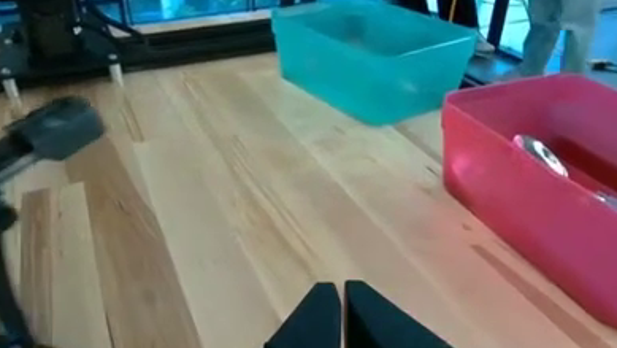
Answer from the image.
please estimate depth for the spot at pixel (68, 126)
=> 9.3 inches
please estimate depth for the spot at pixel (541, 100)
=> 16.1 inches
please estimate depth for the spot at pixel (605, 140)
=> 15.4 inches
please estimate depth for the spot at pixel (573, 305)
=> 11.4 inches
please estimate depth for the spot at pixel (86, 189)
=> 15.0 inches
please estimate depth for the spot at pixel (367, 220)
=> 14.0 inches
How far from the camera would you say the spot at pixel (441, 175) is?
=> 16.0 inches
